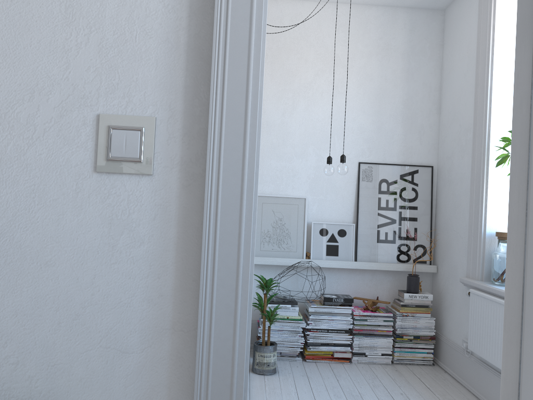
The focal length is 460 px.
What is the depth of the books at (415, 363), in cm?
371.9
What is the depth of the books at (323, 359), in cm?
368.0
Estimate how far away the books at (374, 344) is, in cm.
369.1
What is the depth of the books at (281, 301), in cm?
365.4
